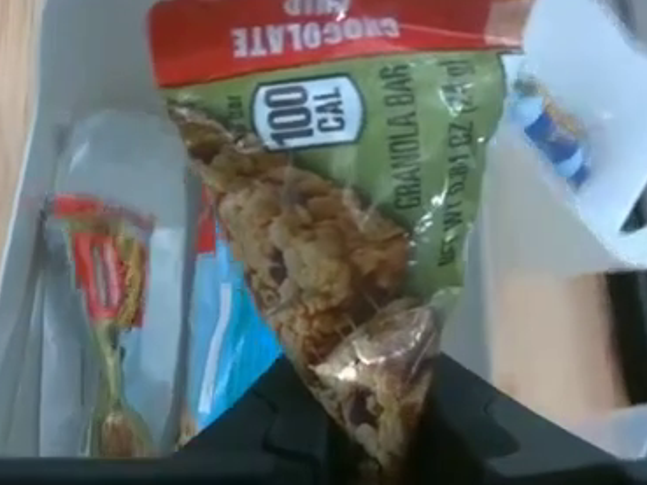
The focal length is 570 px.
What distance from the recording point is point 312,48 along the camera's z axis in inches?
2.78

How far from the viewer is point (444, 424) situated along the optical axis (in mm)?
69

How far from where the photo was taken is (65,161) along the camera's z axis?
21.1cm

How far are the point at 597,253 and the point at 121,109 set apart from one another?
19.3cm

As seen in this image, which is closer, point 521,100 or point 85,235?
point 85,235

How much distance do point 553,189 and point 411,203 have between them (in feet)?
0.521

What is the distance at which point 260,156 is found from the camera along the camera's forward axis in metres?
0.072

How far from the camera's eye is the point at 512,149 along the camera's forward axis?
21.1 cm

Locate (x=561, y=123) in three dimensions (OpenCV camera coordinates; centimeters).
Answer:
(12.1, -6.1, 29.4)

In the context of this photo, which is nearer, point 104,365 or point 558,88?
point 104,365

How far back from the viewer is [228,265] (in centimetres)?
20.7

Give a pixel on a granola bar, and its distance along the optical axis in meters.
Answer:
(327,188), 0.072 meters

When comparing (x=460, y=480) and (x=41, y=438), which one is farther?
(x=41, y=438)

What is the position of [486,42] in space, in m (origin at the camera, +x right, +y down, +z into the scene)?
(0.020, -0.025, 0.072)

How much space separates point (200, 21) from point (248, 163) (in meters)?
0.019

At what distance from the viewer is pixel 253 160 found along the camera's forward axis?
0.072 metres

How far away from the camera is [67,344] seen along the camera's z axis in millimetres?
194
